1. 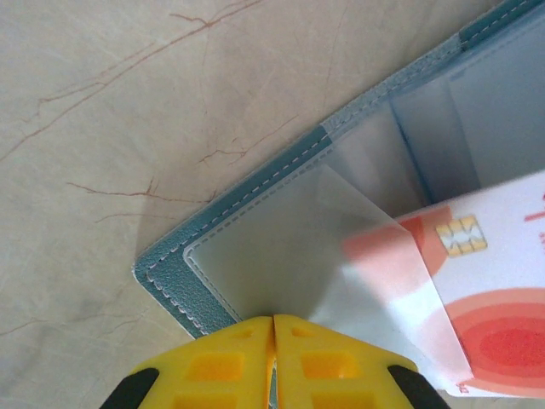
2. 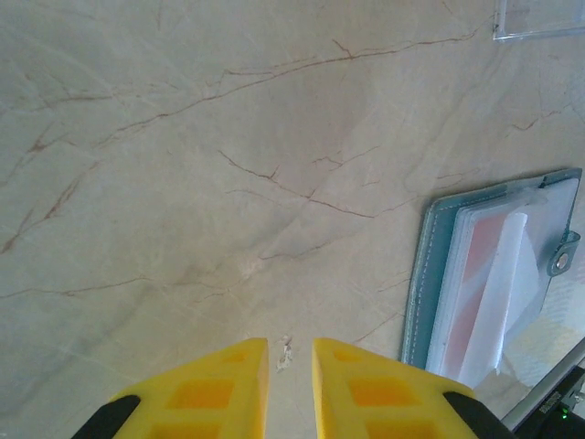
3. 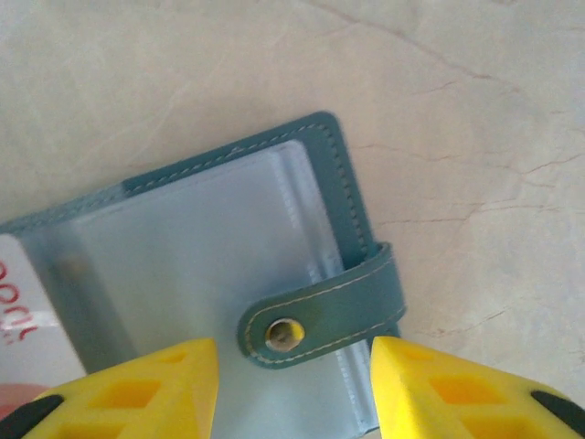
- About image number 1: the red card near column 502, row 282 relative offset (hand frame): right 57 millimetres, up 19 millimetres and back 3 millimetres
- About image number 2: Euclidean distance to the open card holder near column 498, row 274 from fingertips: 120 millimetres
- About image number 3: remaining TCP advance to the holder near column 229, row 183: 24 millimetres
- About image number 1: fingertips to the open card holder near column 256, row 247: 26 millimetres
